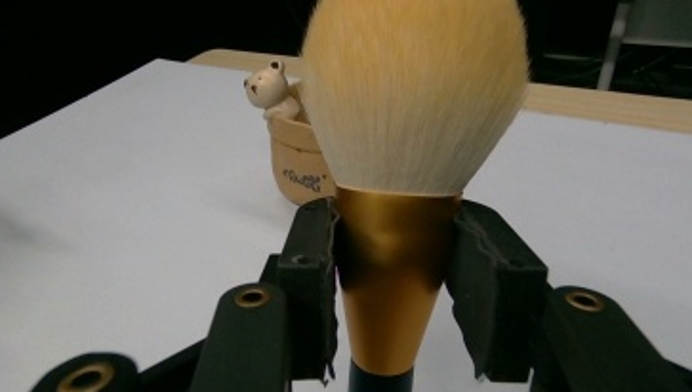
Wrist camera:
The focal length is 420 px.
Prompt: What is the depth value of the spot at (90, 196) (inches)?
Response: Maybe 14.8 in.

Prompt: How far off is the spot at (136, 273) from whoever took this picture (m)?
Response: About 0.291 m.

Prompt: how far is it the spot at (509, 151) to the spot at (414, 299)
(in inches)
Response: That's roughly 10.7 in.

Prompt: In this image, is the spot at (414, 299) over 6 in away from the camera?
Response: no

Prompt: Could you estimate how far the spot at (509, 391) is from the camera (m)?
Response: Depth: 0.188 m.

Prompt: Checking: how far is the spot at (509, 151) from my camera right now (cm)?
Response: About 32.5 cm.

